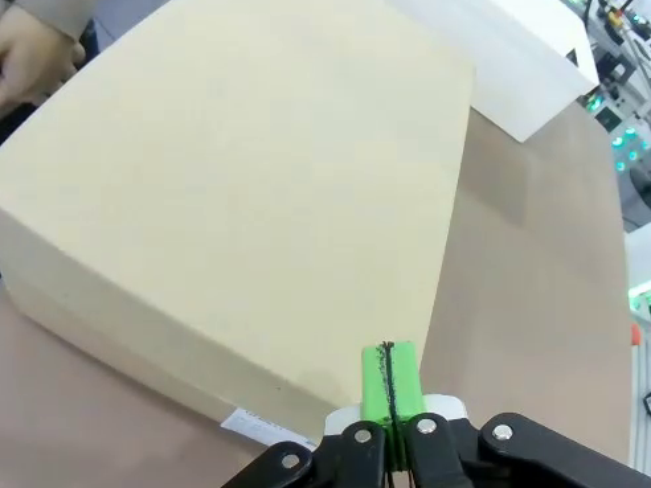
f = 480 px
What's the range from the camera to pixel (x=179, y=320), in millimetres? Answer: It's 179 millimetres away.
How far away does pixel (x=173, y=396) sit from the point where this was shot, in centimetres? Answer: About 26.9 centimetres from the camera.
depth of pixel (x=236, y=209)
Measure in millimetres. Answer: 213 millimetres.
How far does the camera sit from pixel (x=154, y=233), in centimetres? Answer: Looks like 18.9 centimetres.
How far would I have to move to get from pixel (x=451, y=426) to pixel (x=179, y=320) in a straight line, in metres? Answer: Just about 0.114 metres.
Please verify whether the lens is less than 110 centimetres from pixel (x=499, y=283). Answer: yes
